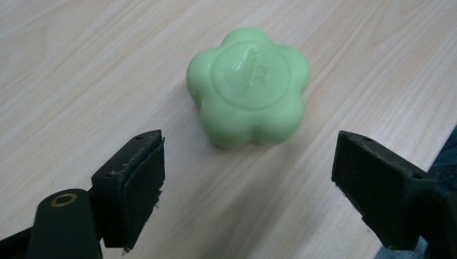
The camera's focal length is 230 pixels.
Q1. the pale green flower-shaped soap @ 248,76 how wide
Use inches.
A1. 2.4

